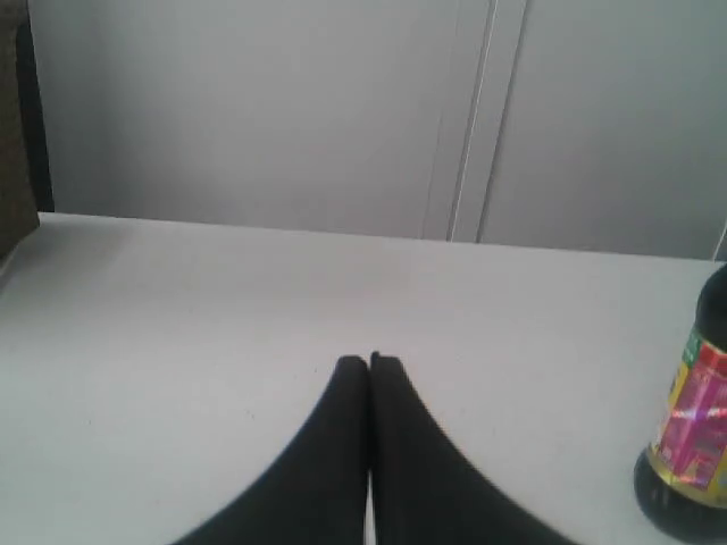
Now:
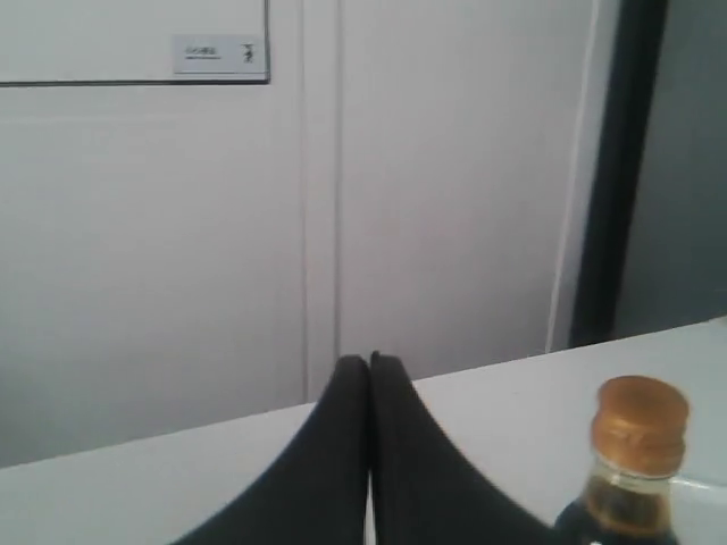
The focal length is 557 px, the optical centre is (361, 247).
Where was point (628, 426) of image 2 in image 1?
out of view
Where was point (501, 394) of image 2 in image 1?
[649, 276]
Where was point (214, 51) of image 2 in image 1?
out of view
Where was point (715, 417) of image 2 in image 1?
out of view
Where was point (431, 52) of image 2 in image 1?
out of view
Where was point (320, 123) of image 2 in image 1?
out of view
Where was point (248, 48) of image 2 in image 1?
out of view
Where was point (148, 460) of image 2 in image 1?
[316, 243]
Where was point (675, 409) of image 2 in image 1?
out of view
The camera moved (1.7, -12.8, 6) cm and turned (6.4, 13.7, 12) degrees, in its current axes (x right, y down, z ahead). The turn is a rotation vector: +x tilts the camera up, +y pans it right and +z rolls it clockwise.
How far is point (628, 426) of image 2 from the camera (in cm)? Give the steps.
In image 1: out of view, so can't triangulate
Estimated depth ≈ 25.9 cm
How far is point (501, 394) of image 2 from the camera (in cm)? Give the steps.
In image 1: (649, 276)
Lens distortion: small
Without the rotation = (649, 276) rotated by (-6.4, -13.7, -12) degrees = (504, 291)
Disparity in y = 291 - 394 = -103 px
Pixels from centre = 291 - 247 = 44 px
Depth = (focal length × move down - pixels from centre × move ahead) / disparity = (557 × (-12.8) - 44 × 6) / (-103) = (-7129.6 - 264) / (-103) = -7393.6 / (-103) = 71.8 cm
